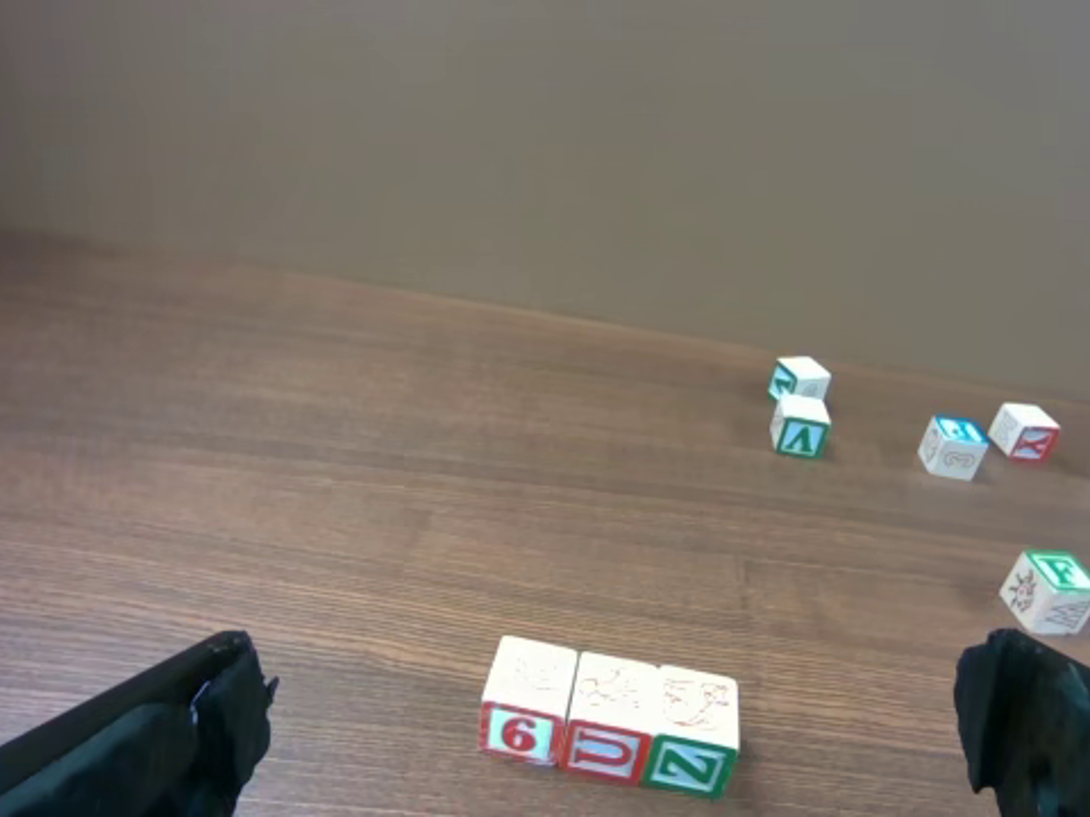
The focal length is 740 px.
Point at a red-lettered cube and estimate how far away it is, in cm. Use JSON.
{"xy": [618, 688], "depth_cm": 26.5}
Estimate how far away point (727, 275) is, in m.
0.600
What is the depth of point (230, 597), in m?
0.307
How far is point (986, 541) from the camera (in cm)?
43.5
